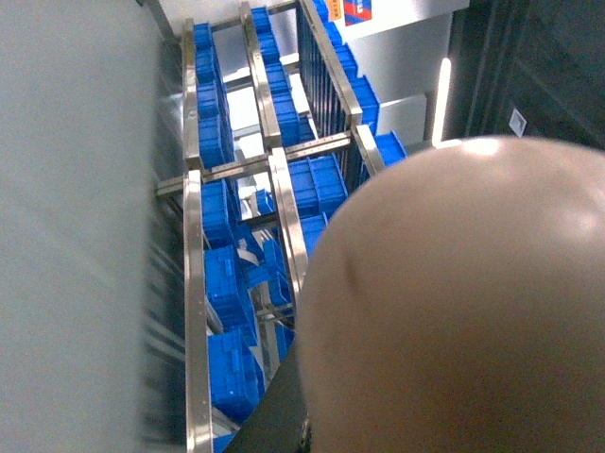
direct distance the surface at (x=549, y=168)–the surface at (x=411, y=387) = 4cm
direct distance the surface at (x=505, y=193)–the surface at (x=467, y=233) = 1cm
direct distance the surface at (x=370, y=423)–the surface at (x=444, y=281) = 3cm
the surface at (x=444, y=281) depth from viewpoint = 6cm
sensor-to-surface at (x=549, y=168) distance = 6cm
